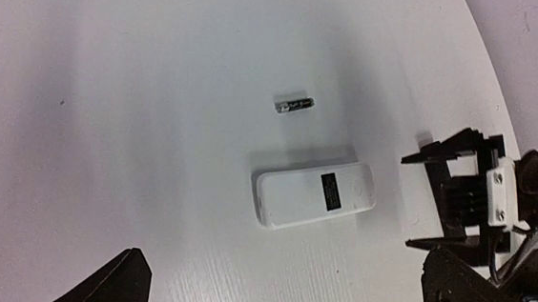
The lateral move that lines the hand up with the white remote is 30 mm right.
From the viewpoint of this photo, the white remote is 310 mm away.
